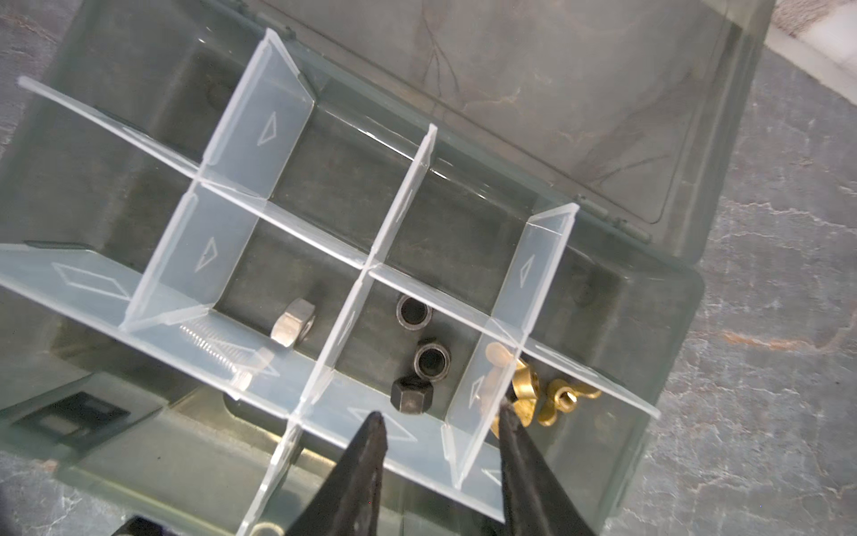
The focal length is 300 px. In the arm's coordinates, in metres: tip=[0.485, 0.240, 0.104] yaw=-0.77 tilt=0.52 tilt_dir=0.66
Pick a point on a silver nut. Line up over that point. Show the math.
Silver nut: at (296, 320)
Spot straight below the gripper: (430, 364)
Offset right in the image ≈ -0.070 m
Offset up in the image ≈ 0.025 m
Image right, in the arm's axes = (cos(yaw), sin(yaw)) = (cos(-0.77), sin(-0.77)) = (0.718, -0.696)
Image up, in the arm's axes = (-sin(yaw), cos(yaw)) = (0.696, 0.718)
Move = offset right × image right + offset up × image up = -0.070 × (0.718, -0.696) + 0.025 × (0.696, 0.718) = (-0.033, 0.067) m
Target = tip + move = (0.485, 0.240) + (-0.033, 0.067) = (0.452, 0.307) m
Length of the move = √((-0.033)² + 0.067²) = 0.075 m
Lined up to begin with (within 0.02 m)? 0.075 ≥ 0.02, so no
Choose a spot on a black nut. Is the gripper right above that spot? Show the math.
Black nut: at (412, 393)
Spot straight below the gripper: (430, 364)
Offset right in the image ≈ -0.011 m
Offset up in the image ≈ -0.011 m
Image right, in the arm's axes = (cos(yaw), sin(yaw)) = (cos(-0.77), sin(-0.77)) = (0.718, -0.696)
Image up, in the arm's axes = (-sin(yaw), cos(yaw)) = (0.696, 0.718)
Move = offset right × image right + offset up × image up = -0.011 × (0.718, -0.696) + (-0.011) × (0.696, 0.718) = (-0.016, 0.000) m
Target = tip + move = (0.485, 0.240) + (-0.016, 0.000) = (0.469, 0.240) m
Length of the move = √((-0.016)² + 0.000²) = 0.016 m
Lined up (within 0.02 m)? 0.016 < 0.02, so yes
